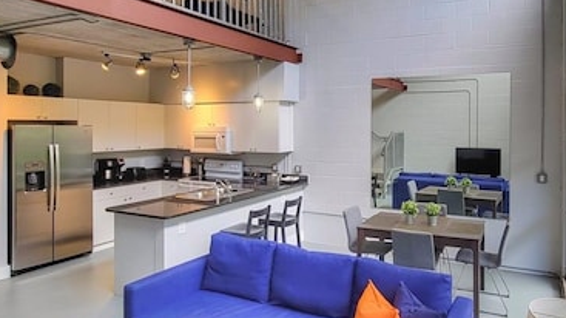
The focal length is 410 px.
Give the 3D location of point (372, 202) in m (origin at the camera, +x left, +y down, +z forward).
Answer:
(-1.25, 0.60, 5.56)

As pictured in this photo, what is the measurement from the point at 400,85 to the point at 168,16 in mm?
2870

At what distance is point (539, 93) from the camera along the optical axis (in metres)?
4.33

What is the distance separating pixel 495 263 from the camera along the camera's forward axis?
363 centimetres

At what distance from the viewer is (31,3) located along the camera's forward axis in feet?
11.1

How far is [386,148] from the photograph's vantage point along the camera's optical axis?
5.38m

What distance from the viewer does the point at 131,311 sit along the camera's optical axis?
9.63 feet

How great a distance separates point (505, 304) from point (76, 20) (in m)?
4.66

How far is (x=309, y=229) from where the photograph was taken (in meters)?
6.15

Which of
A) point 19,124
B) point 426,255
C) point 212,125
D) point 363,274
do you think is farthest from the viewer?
point 212,125

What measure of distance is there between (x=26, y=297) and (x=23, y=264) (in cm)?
83

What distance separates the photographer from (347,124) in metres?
5.70

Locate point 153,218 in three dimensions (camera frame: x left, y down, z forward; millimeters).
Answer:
(1170, 551, 4158)

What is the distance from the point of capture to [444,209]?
15.2 ft

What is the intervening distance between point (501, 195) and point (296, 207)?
263 centimetres

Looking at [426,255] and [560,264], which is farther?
[560,264]

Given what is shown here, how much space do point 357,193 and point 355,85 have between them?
150 centimetres

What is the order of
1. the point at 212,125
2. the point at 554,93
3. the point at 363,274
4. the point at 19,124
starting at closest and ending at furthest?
the point at 363,274
the point at 554,93
the point at 19,124
the point at 212,125

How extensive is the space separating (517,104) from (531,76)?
13.7 inches

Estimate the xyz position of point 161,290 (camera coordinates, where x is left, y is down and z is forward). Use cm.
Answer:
(81, 91, 307)

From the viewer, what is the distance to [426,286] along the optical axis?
2.46 metres

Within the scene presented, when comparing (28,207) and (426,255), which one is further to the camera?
(28,207)

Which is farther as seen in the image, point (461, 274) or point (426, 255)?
point (461, 274)
